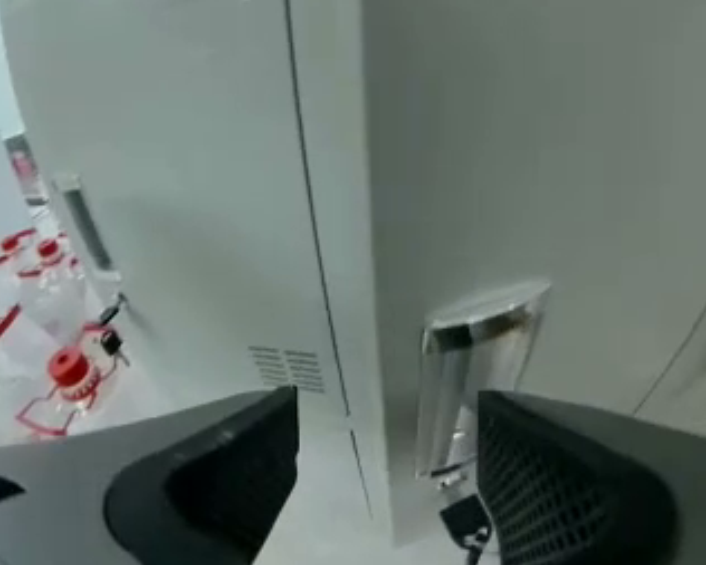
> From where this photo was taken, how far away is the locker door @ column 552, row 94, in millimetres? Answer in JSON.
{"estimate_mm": 130}
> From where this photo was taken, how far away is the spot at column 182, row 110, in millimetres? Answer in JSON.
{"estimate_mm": 184}
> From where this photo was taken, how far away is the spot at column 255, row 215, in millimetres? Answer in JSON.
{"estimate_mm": 217}
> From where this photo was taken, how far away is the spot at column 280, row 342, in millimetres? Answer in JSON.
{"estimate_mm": 290}
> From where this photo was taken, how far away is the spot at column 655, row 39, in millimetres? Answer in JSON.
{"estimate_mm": 98}
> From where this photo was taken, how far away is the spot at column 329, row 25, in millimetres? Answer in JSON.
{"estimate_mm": 136}
